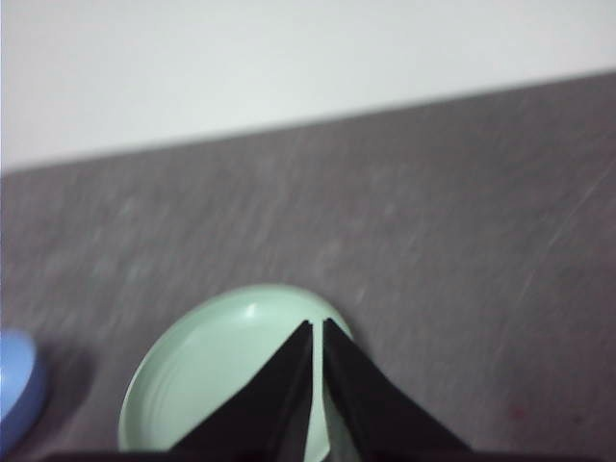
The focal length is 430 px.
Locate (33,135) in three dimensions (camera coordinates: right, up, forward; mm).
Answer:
(-555, 186, 856)

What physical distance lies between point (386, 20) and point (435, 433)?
0.68 m

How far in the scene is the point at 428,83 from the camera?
0.70 meters

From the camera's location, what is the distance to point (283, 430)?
75mm

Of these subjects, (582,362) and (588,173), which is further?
(588,173)

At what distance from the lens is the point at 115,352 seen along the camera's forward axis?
0.45m

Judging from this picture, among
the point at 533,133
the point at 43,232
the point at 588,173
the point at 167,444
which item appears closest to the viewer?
the point at 167,444

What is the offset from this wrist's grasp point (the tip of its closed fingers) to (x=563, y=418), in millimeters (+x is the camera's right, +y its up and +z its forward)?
(172, -102, 180)

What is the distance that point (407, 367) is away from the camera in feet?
1.18

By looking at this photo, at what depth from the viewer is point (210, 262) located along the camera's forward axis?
0.53 m

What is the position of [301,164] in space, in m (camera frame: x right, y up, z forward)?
(-0.021, 0.099, 0.654)

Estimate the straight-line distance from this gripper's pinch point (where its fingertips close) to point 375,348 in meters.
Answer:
0.27

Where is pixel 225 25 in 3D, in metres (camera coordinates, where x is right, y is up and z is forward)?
(-0.141, 0.319, 0.681)

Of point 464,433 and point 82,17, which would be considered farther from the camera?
point 82,17

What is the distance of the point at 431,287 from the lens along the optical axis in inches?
16.46

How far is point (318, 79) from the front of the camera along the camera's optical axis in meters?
0.72

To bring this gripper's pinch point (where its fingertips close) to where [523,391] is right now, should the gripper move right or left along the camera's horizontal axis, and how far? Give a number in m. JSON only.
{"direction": "right", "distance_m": 0.153}

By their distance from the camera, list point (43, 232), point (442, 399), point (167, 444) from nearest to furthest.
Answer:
point (442, 399) → point (167, 444) → point (43, 232)

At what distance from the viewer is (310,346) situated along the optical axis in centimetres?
10.7

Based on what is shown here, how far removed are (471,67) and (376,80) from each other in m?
0.14

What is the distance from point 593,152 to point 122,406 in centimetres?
56.3

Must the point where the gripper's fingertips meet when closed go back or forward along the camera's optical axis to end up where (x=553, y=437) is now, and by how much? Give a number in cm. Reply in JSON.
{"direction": "forward", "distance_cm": 17.3}

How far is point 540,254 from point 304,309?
0.23 meters

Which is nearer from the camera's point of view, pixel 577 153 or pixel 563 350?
pixel 563 350

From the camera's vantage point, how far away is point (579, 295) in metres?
0.37

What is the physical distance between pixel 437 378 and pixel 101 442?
28.9cm

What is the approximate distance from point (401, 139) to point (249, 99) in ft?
0.93
